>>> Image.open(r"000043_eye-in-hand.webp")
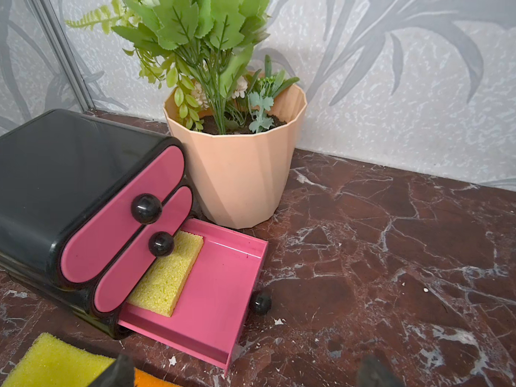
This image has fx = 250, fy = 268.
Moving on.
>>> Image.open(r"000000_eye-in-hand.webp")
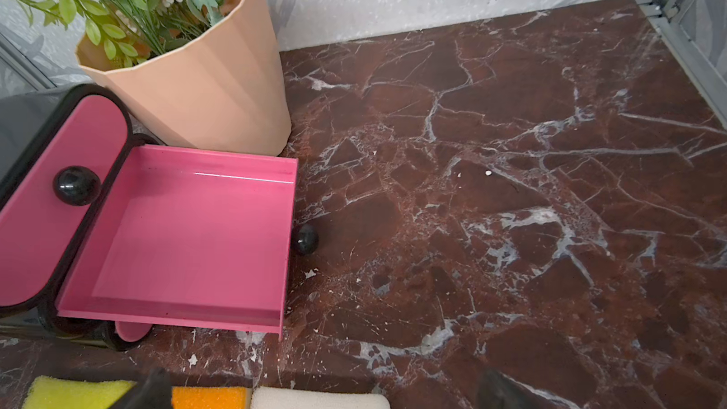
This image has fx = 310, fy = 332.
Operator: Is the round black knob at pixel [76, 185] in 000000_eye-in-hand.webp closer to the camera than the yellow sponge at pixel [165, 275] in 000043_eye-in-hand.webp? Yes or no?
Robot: yes
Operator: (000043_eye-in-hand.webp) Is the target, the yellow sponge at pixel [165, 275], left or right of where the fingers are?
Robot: left
